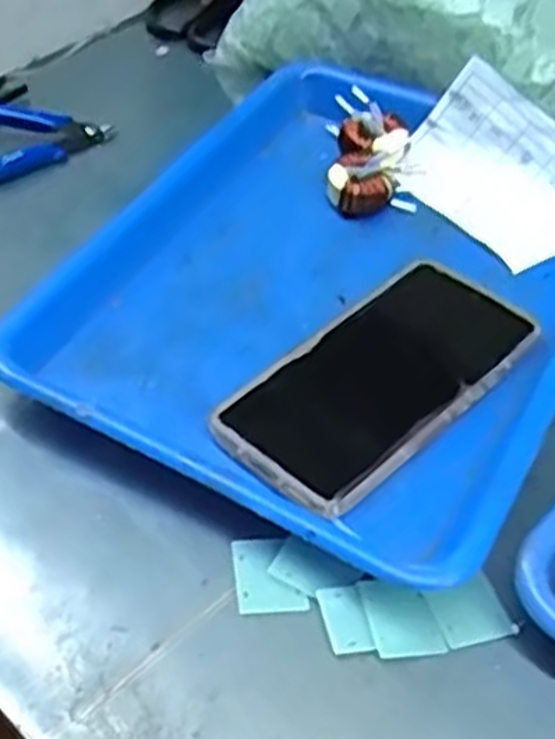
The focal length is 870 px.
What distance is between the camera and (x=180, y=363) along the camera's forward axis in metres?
0.450

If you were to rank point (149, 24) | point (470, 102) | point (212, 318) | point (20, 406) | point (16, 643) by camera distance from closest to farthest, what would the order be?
point (16, 643) → point (20, 406) → point (212, 318) → point (470, 102) → point (149, 24)

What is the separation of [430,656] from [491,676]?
24 millimetres

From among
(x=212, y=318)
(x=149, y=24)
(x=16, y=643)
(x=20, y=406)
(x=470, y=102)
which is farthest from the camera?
(x=149, y=24)

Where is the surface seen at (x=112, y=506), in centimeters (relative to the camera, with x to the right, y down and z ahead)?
(-7.6, 6.4, 38.7)

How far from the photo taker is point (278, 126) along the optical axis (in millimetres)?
585

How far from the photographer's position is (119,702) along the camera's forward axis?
32.3 centimetres

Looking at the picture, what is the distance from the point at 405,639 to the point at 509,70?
381 mm

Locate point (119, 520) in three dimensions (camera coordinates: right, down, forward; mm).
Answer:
(-72, 69, 382)

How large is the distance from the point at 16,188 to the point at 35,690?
34.0 centimetres

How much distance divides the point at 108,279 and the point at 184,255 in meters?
0.052

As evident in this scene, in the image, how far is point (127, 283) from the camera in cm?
48.0

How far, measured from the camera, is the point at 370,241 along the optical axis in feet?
1.739

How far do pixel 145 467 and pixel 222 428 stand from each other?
0.041m

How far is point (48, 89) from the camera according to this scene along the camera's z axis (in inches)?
25.09

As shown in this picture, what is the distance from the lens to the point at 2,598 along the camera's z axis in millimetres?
349

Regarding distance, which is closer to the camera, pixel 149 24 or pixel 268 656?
pixel 268 656

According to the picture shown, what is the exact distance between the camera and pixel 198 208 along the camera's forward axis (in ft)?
1.721

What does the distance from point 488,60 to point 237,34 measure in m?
0.173

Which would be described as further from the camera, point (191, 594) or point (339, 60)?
point (339, 60)

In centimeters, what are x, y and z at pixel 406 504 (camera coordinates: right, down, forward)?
(5.6, 6.1, 39.2)

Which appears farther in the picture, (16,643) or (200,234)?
(200,234)

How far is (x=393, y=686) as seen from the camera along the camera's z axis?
13.32 inches
